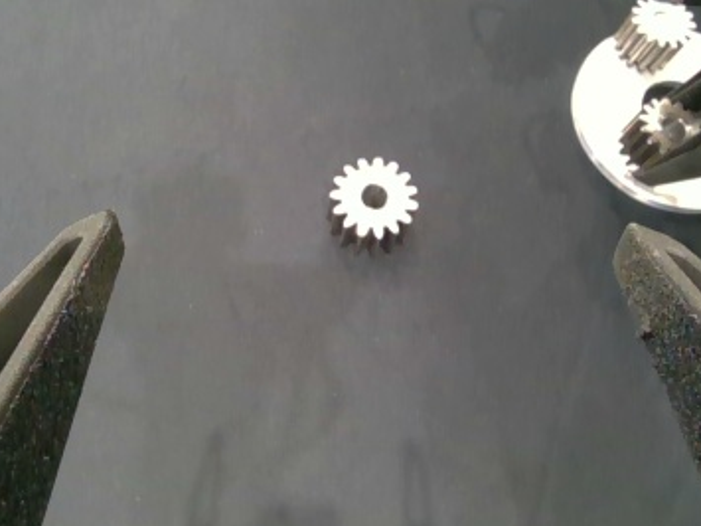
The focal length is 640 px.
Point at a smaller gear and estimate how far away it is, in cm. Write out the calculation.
Position in the image: (370, 198)
Endpoints: (330, 205), (417, 205)
Apparent size = 417 - 330 = 87 px
Physical size ≈ 5.0 cm
Distance = focal length * physical size / apparent size = 640 * 5.0 / 87 = 36.8 cm
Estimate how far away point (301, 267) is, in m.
0.385
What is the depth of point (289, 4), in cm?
44.6
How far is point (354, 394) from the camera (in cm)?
36.3
